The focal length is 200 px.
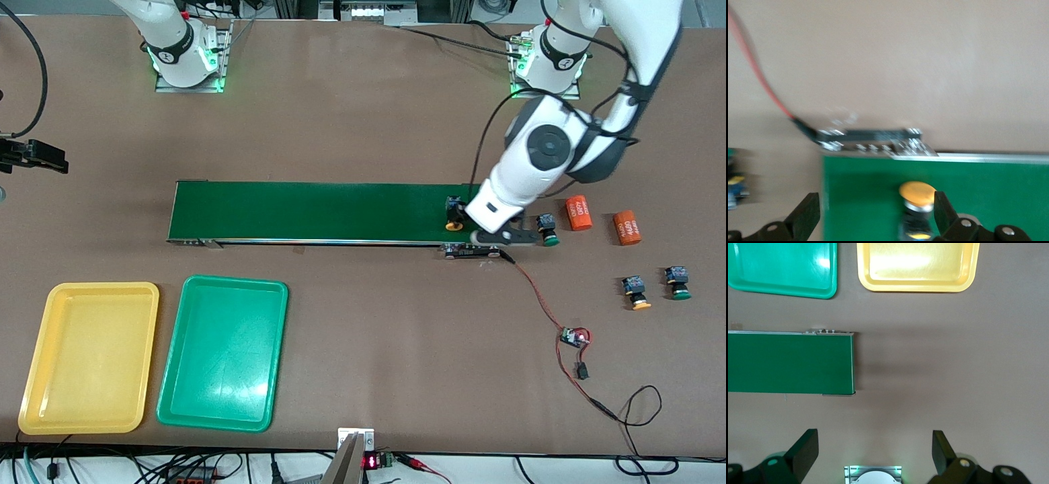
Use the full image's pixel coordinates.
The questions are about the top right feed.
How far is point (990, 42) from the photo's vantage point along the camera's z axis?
28.0cm

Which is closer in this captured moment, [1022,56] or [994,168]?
[994,168]

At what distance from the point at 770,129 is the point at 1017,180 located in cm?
33.2

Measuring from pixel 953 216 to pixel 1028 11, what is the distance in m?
0.316

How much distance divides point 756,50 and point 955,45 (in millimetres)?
273

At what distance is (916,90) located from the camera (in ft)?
0.924

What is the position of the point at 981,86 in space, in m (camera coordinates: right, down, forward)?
(0.136, -0.055, 0.289)

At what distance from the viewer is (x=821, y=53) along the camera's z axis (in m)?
0.263

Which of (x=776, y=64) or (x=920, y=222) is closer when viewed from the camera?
(x=920, y=222)

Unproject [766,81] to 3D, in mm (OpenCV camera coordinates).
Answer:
(-168, -56, 262)

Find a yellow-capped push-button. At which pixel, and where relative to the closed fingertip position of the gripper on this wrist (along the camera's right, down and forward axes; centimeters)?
(916, 201), offset (4.0, 2.5, 5.1)

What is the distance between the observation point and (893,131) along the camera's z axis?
246 mm

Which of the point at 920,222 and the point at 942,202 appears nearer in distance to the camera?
the point at 942,202

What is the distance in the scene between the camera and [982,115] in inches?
11.63

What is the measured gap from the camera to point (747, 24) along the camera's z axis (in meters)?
0.250

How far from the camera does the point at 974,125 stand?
0.973ft

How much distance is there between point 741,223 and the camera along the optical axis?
0.288 meters

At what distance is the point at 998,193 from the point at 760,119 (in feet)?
1.076
